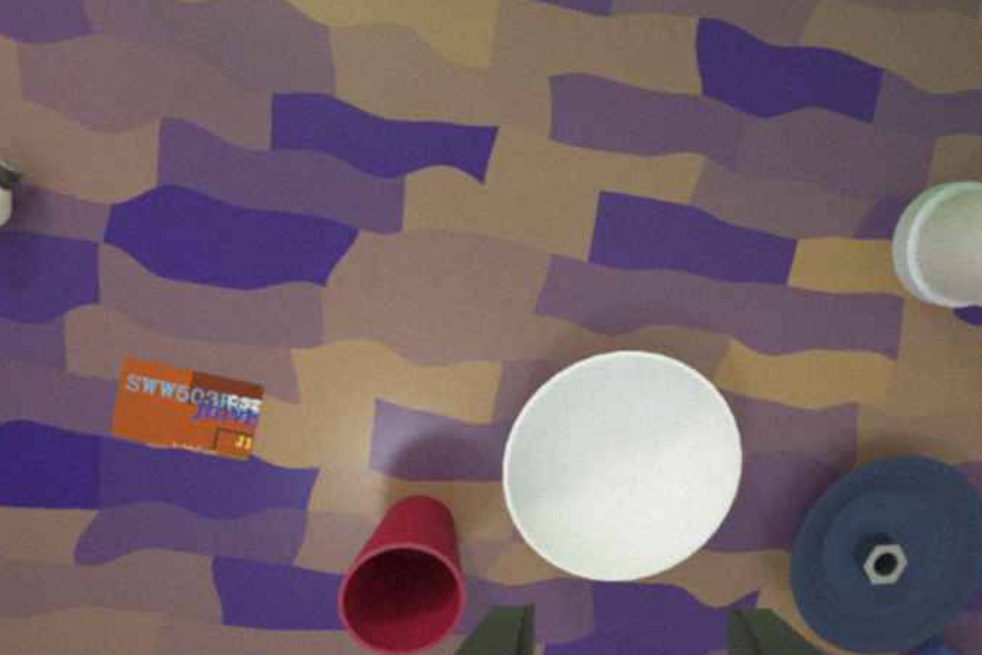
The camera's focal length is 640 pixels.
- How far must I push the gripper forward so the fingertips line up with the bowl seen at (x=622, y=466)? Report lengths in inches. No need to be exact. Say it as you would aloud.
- thirteen inches
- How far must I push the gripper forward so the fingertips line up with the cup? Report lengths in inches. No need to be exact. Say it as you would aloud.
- eleven inches
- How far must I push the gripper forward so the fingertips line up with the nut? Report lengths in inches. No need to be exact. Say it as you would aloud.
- fourteen inches
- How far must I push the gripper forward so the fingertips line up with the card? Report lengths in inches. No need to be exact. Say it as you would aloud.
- eleven inches
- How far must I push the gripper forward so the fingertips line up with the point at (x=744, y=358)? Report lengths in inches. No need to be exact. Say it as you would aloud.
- thirteen inches
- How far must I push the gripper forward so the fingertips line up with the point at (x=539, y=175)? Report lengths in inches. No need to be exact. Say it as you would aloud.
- eleven inches
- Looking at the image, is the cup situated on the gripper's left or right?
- left
